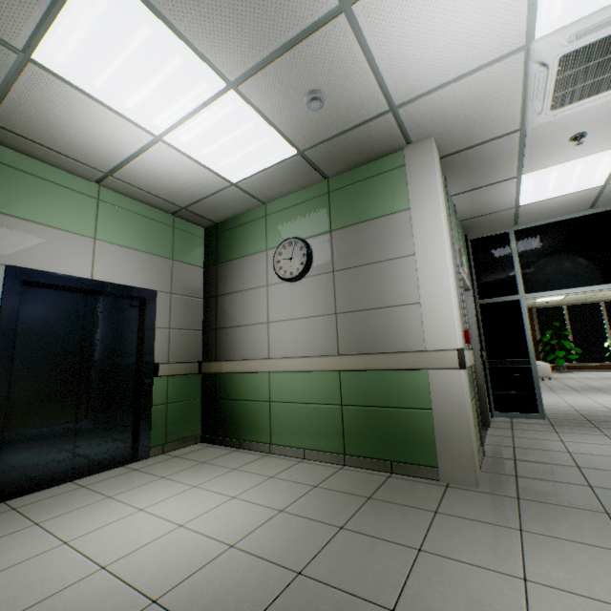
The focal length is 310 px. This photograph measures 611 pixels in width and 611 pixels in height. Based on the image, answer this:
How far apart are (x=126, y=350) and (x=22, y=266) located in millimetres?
1374

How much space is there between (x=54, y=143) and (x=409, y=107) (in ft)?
11.1

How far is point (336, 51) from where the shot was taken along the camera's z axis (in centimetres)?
221

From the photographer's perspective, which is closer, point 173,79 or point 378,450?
point 173,79

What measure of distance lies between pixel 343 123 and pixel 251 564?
136 inches

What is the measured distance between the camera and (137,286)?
394cm

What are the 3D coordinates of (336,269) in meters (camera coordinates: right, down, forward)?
(0.36, -0.42, 3.56)

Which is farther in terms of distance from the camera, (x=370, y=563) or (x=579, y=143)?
(x=579, y=143)

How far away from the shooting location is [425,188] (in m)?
3.09

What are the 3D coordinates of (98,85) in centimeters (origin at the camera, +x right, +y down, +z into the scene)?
(-162, -172, 239)

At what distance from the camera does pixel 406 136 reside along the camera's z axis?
312 centimetres

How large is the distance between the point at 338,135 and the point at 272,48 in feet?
3.47

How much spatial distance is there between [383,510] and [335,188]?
327 cm

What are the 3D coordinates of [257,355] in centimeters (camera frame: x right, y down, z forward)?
(-64, 66, 405)

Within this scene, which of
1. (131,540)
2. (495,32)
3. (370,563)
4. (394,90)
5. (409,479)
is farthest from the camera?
(409,479)

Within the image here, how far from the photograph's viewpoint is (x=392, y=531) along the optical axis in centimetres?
196

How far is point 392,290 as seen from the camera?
316 cm

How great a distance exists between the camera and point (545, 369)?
10891mm

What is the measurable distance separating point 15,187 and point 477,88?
14.4 ft

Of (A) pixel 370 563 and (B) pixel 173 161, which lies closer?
(A) pixel 370 563

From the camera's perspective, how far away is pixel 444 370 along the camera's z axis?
9.14 ft

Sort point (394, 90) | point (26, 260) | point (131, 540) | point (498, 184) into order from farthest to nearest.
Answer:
point (498, 184)
point (26, 260)
point (394, 90)
point (131, 540)

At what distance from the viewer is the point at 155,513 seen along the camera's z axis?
2342 mm
